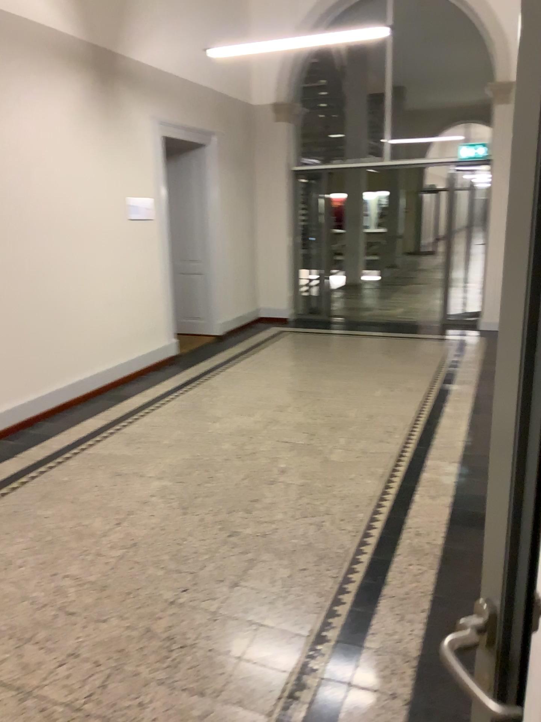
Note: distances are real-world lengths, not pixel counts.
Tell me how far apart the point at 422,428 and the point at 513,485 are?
147 inches

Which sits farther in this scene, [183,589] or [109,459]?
[109,459]

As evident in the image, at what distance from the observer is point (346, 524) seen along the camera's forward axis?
121 inches

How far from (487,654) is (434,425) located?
3702mm

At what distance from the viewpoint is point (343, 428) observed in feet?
14.4

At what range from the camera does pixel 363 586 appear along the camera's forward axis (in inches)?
101

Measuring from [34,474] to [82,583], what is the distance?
4.28 feet

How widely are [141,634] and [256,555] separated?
2.24ft

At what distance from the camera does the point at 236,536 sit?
298cm

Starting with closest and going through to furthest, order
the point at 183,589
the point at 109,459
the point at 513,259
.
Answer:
the point at 513,259 < the point at 183,589 < the point at 109,459

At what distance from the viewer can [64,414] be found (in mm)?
4770

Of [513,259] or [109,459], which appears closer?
[513,259]

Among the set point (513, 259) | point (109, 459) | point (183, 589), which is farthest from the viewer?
point (109, 459)

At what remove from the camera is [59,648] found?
87.7 inches

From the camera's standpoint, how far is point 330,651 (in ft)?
7.18

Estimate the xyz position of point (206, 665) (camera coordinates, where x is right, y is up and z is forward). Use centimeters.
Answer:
(-23, -112, 214)

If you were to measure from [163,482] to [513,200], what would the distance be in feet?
10.5

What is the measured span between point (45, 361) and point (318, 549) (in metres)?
3.02

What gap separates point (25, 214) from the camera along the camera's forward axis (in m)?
4.55

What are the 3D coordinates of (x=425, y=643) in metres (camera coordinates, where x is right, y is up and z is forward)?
(0.58, -1.07, 2.20)

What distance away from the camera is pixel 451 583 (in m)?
2.54

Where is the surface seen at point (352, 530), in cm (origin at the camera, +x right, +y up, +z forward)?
(42, -90, 303)
